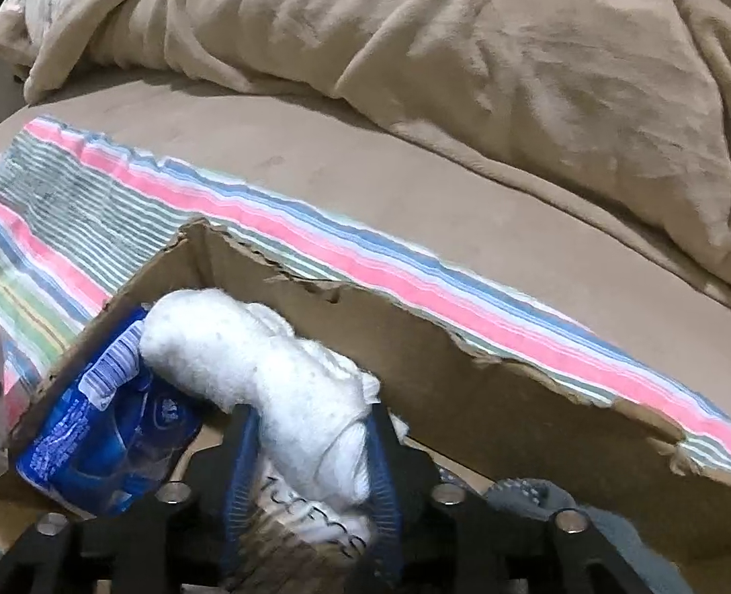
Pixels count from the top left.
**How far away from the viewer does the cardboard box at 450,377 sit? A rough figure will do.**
Approximately 0.12 m.

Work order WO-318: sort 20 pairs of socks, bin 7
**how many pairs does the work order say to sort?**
The work order says to sort 20 pairs.

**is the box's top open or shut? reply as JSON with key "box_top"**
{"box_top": "open"}

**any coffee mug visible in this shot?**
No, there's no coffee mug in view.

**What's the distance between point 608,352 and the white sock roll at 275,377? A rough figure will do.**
Roughly 0.16 m.

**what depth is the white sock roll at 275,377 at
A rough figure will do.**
0.11 m.

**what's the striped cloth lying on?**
It's lying on a beige fabric surface that looks like a couch or bed.

